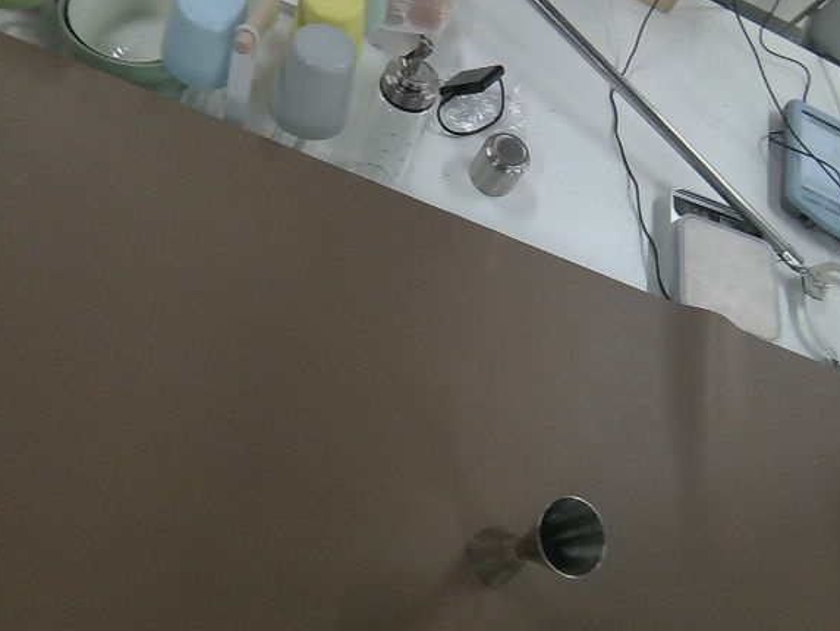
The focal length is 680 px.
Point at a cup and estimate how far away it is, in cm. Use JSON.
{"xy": [208, 11], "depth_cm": 56.0}
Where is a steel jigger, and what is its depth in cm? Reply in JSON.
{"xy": [565, 542], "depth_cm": 44.5}
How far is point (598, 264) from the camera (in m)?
0.804
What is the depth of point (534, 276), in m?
0.633
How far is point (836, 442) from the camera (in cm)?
67.6
